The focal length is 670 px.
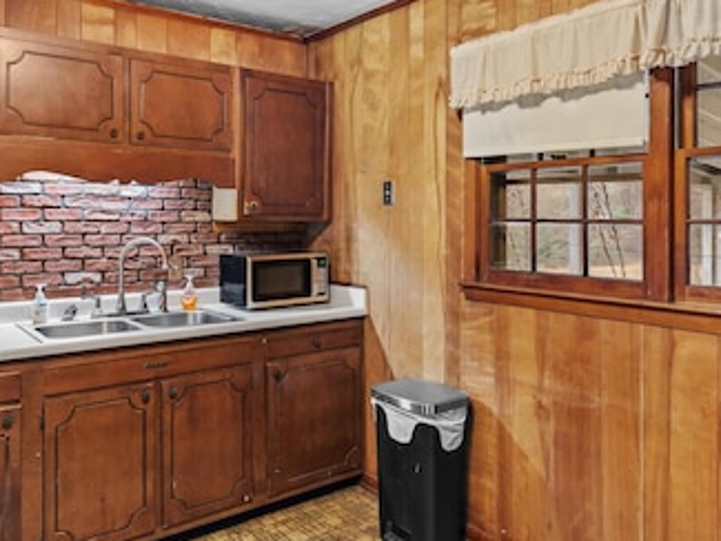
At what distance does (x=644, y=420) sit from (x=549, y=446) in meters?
0.45

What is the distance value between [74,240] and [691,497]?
283 centimetres

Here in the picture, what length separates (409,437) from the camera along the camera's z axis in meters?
2.86

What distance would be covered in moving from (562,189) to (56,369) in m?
2.09

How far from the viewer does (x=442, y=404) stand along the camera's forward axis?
2.78 m

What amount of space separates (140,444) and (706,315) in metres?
2.22

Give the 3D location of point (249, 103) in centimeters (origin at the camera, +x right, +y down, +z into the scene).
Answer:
(-56, -87, 338)

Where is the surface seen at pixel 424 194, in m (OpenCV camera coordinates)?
(0.31, -0.37, 3.14)

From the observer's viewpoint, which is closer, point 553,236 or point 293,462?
point 553,236

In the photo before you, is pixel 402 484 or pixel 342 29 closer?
pixel 402 484

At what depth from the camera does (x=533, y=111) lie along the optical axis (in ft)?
8.39

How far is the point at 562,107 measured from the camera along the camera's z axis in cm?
245

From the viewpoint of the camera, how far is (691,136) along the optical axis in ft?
7.00

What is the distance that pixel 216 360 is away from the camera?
3.07 metres

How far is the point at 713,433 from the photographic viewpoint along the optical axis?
6.97 feet

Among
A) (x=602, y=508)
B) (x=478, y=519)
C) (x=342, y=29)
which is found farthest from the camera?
(x=342, y=29)

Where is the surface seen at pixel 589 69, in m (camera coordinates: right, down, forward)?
(0.82, -0.72, 2.30)

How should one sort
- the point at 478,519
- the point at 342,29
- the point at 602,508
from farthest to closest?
the point at 342,29 → the point at 478,519 → the point at 602,508

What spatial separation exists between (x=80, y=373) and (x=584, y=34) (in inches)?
90.6

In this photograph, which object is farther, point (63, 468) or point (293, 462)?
point (293, 462)

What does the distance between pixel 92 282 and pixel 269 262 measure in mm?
856

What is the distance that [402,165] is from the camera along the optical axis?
325 cm

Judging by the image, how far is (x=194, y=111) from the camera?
10.6 ft
